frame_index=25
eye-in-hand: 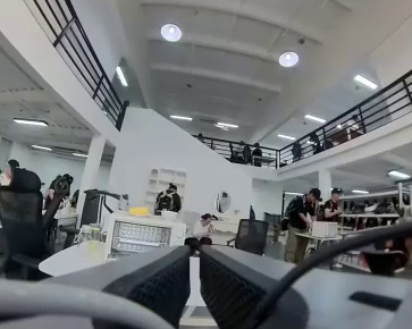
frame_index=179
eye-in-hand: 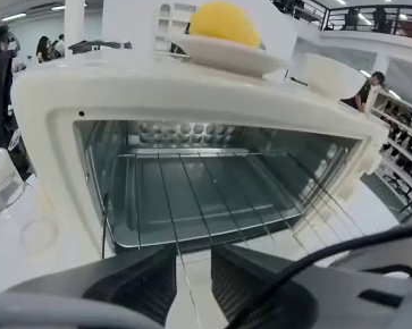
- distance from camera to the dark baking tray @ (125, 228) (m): 0.19
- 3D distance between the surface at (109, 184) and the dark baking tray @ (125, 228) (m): 0.06
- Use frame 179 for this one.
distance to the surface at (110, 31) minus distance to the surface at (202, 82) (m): 2.38
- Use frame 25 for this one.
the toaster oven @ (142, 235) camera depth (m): 1.08
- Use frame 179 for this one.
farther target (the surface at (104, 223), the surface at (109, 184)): surface at (109, 184)
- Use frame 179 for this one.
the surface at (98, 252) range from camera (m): 0.15
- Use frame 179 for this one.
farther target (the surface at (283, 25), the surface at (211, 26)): surface at (283, 25)
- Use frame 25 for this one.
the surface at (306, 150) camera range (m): 5.69
